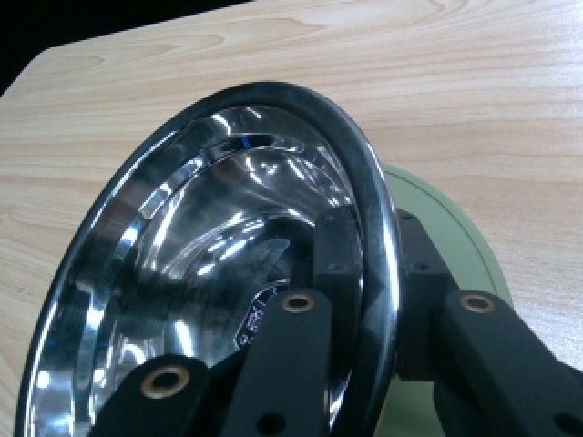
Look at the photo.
green plate (x, y): (454, 226)
steel bowl pixel: (206, 274)
